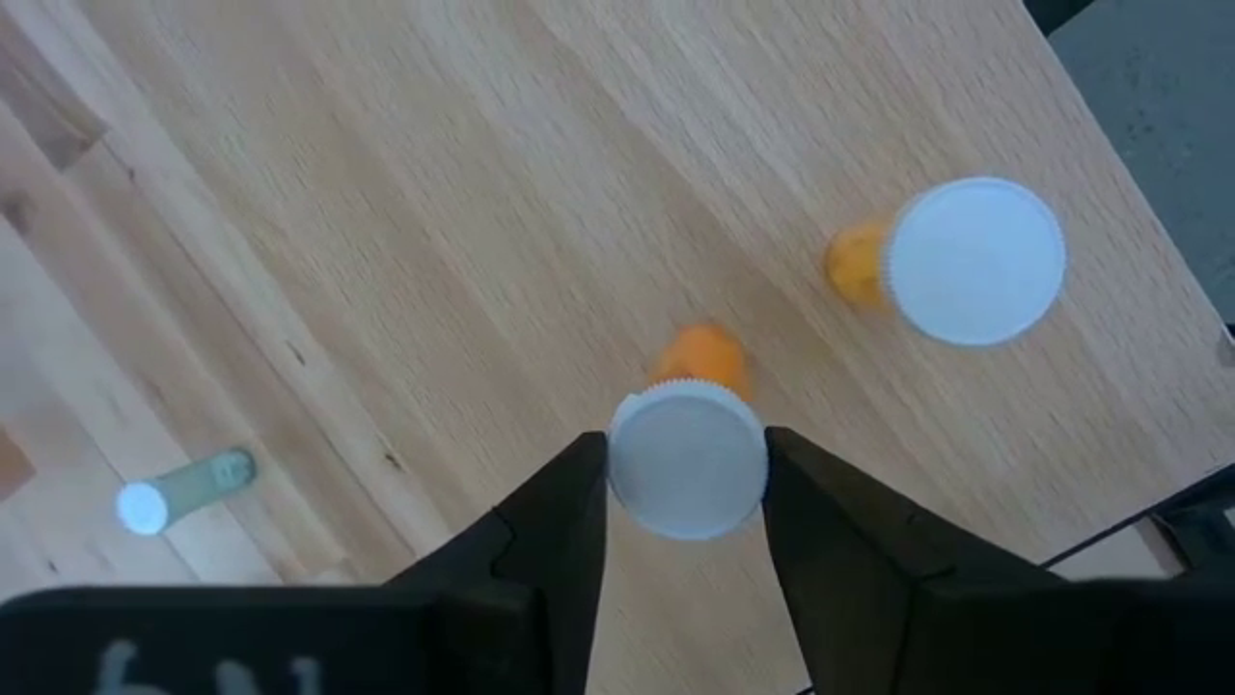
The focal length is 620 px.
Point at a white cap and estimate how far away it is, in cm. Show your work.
Location: (687, 446)
Opposite edges: (687, 381), (687, 539)
Apparent size = 539 − 381 = 158 px
True size ≈ 2.6 cm
Depth = focal length × true size / apparent size = 620 × 2.6 / 158 = 10.2 cm
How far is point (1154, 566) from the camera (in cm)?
29.4
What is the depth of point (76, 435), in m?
0.36
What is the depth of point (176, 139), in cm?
32.5
